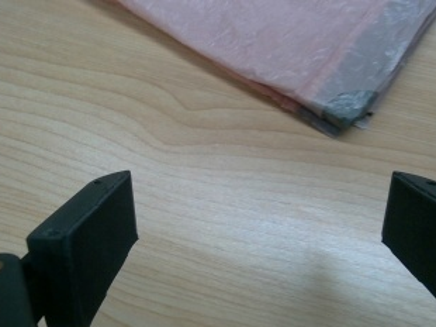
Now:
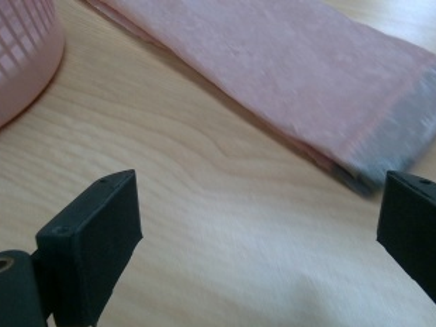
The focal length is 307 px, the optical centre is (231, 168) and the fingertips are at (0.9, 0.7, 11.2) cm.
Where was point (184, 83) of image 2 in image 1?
[137, 38]
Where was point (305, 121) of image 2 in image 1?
[266, 63]
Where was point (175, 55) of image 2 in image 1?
[123, 8]
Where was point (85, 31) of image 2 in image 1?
out of view
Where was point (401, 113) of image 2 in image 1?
[365, 45]
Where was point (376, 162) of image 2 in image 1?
[340, 98]
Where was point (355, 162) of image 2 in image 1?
[319, 101]
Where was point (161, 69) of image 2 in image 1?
[110, 25]
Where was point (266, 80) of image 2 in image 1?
[222, 24]
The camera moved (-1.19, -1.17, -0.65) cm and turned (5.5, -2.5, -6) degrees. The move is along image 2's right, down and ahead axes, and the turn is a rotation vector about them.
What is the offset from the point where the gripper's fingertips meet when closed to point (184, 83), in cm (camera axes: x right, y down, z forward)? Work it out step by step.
Same point in image 1: (137, 38)
Lens distortion: small
Corrected for the turn = (137, 38) rotated by (-5.5, 2.5, 6) degrees = (166, 65)
Disparity in x = 166 - 184 = -18 px
Pixels from centre = 166 - 231 = -65 px
Depth = (focal length * move right - pixels from centre * move ahead) / disparity = (307 * (-1.19) - (-65) * (-0.65)) / (-18) = (-365.33 - 42.25) / (-18) = -407.58 / (-18) = 22.6 cm
Right of the camera = (x - centre x) * depth / focal length = (184 - 231) * 22.6 / 307 = -3.5 cm
Down from the camera = (y - centre y) * depth / focal length = (83 - 168) * 22.6 / 307 = -6.3 cm
From the fingertips = (right, down, depth) - fingertips = (-3.5, -6.3, 22.6) - (0.9, 0.7, 11.2) = (-4.4, -7.0, 11.4) cm
Between the fingers? no
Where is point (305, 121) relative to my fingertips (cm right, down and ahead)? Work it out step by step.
Same point in image 1: (266, 63)
Lens distortion: small
Corrected for the turn = (266, 63) rotated by (-5.5, 2.5, 6) degrees = (288, 99)
Disparity in y = 99 - 121 = -22 px
Pixels from centre = 99 - 168 = -69 px
Depth = (focal length * move down - pixels from centre * move ahead) / disparity = (307 * (-1.17) - (-69) * (-0.65)) / (-22) = (-359.19 - 44.85) / (-22) = -404.04 / (-22) = 18.4 cm
Right of the camera = (x - centre x) * depth / focal length = (305 - 231) * 18.4 / 307 = 4.4 cm
Down from the camera = (y - centre y) * depth / focal length = (121 - 168) * 18.4 / 307 = -2.8 cm
From the fingertips = (right, down, depth) - fingertips = (4.4, -2.8, 18.4) - (0.9, 0.7, 11.2) = (3.5, -3.5, 7.2) cm
Between the fingers? no
